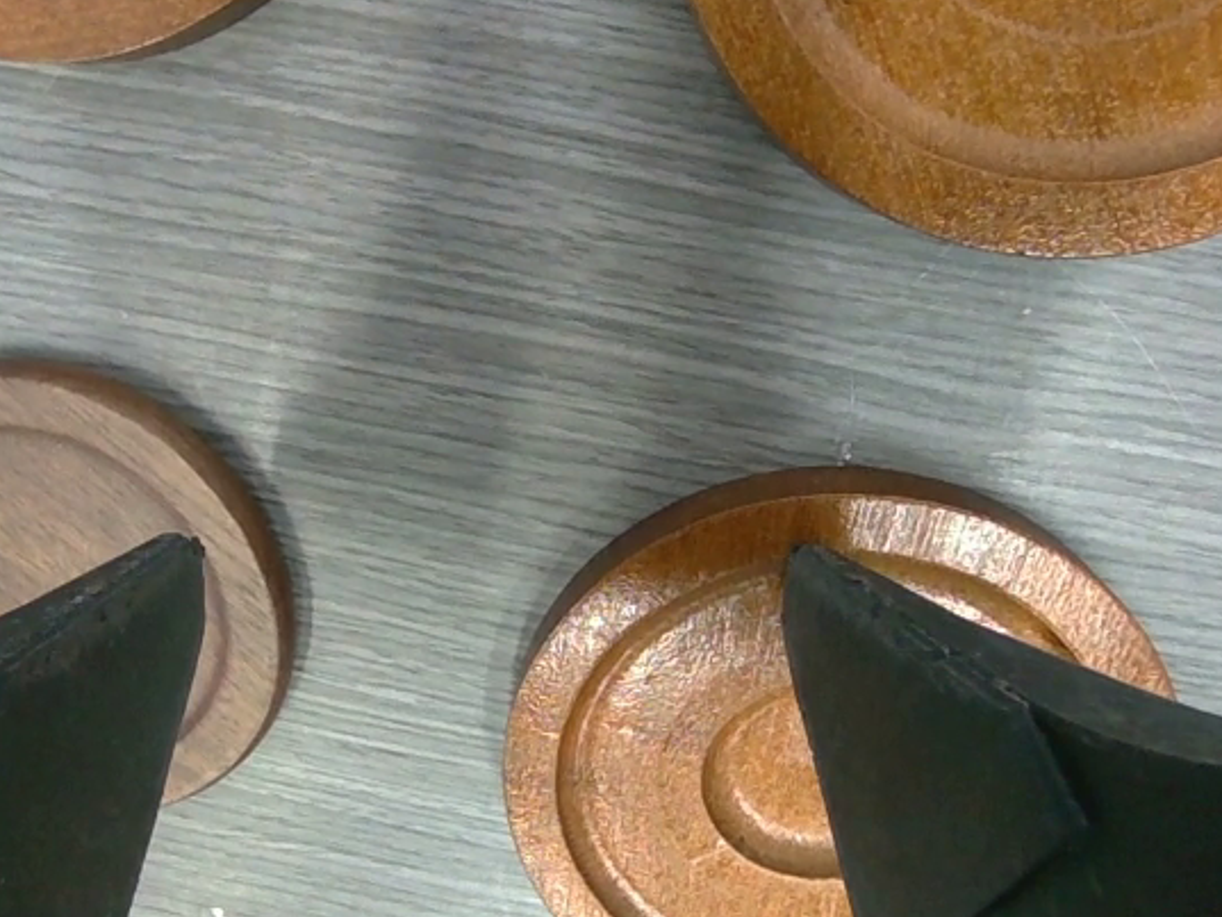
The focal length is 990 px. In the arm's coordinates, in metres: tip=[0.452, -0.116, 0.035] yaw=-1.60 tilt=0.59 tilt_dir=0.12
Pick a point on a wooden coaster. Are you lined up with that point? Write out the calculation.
Wooden coaster: pixel (665, 799)
Spot straight below the gripper: (501, 519)
Gap right in the image: about 0.029 m
Gap up in the image: about -0.049 m
Image right, in the arm's axes = (cos(yaw), sin(yaw)) = (cos(-1.60), sin(-1.60)) = (-0.029, -1.000)
Image up, in the arm's axes = (-sin(yaw), cos(yaw)) = (1.000, -0.029)
Move = gap right * image right + gap up * image up = 0.029 * (-0.029, -1.000) + (-0.049) * (1.000, -0.029) = (-0.050, -0.028) m
New position = tip + move = (0.452, -0.116) + (-0.050, -0.028) = (0.402, -0.144) m
Length of the move = sqrt((-0.050)^2 + (-0.028)^2) = 0.057 m
Lined up (within 0.02 m)? 0.057 >= 0.02, so no
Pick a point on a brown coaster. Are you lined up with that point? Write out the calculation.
Brown coaster: pixel (14, 469)
Spot straight below the gripper: (501, 519)
Gap right in the image: about -0.083 m
Gap up in the image: about 0.008 m
Image right, in the arm's axes = (cos(yaw), sin(yaw)) = (cos(-1.60), sin(-1.60)) = (-0.029, -1.000)
Image up, in the arm's axes = (-sin(yaw), cos(yaw)) = (1.000, -0.029)
Move = gap right * image right + gap up * image up = -0.083 * (-0.029, -1.000) + 0.008 * (1.000, -0.029) = (0.010, 0.083) m
New position = tip + move = (0.452, -0.116) + (0.010, 0.083) = (0.462, -0.033) m
Length of the move = sqrt(0.010^2 + 0.083^2) = 0.084 m
Lined up (within 0.02 m)? 0.084 >= 0.02, so no
